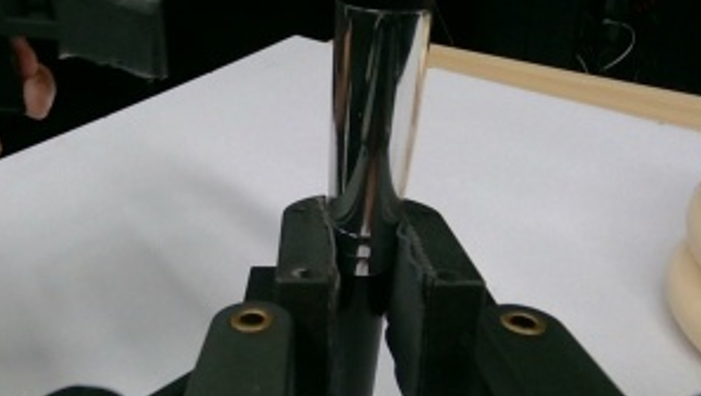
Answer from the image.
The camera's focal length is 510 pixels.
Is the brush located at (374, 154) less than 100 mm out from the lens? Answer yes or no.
yes

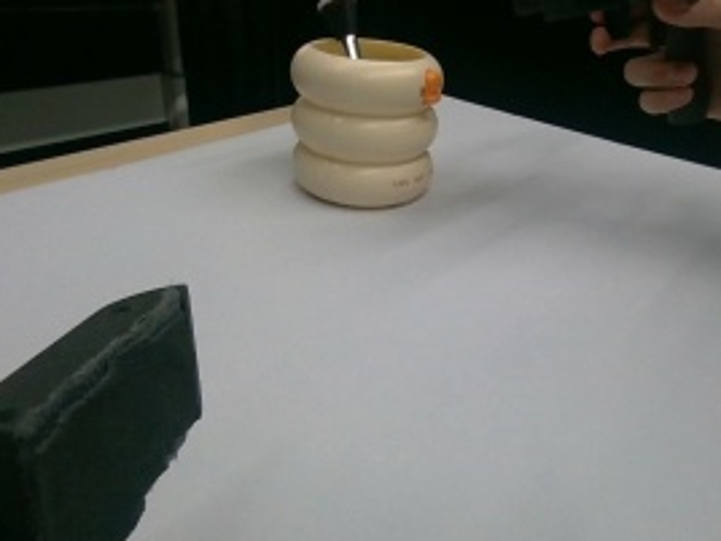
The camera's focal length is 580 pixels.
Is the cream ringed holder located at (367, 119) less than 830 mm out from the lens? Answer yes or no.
yes

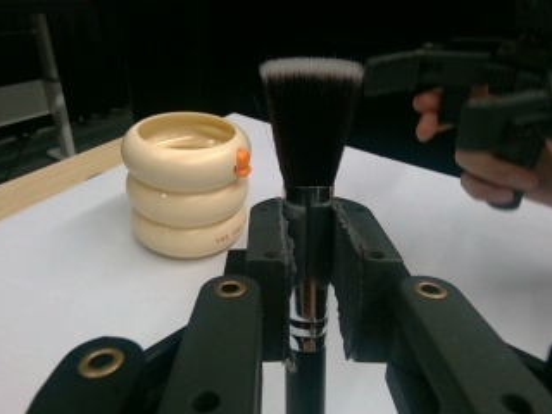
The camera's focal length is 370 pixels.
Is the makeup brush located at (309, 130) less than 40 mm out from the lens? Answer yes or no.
no

